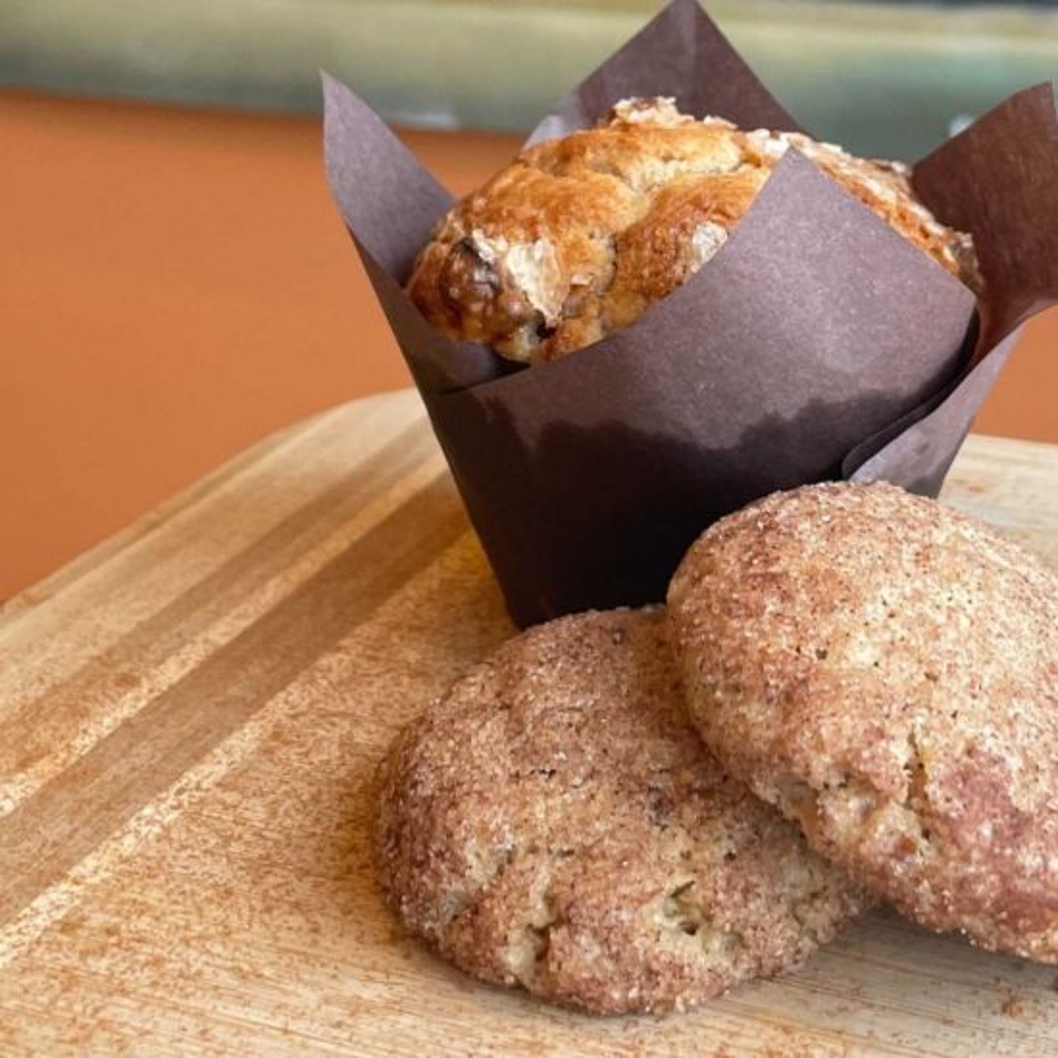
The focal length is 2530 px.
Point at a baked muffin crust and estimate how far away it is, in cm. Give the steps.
Pixel: (624, 226)
Edges: (412, 276), (905, 168)
Size in the image = √((905 − 412)² + (276 − 168)²) = 505 px
Real size ≈ 7.7 cm
Distance from the camera = focal length × real size / size in the image = 2530 × 7.7 / 505 = 38.6 cm
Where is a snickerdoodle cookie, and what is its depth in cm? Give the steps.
Pixel: (593, 833)
Edges: (408, 730), (808, 953)
Size in the image = √((808 − 408)² + (953 − 730)²) = 458 px
Real size ≈ 6.0 cm
Distance from the camera = focal length × real size / size in the image = 2530 × 6.0 / 458 = 33.1 cm
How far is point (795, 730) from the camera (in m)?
0.32
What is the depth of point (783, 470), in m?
0.38
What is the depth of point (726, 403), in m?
0.37
